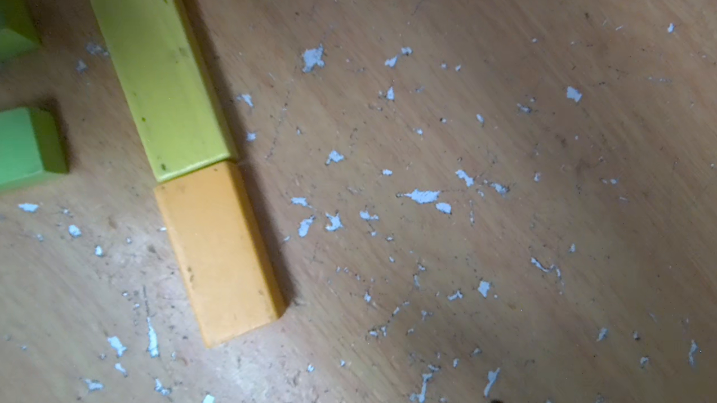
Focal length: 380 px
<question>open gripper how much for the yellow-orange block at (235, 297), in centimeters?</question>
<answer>3.1 centimetres.</answer>
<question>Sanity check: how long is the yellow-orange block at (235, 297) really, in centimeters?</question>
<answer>5.9 centimetres.</answer>
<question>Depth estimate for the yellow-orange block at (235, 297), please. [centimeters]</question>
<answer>14.1 centimetres.</answer>
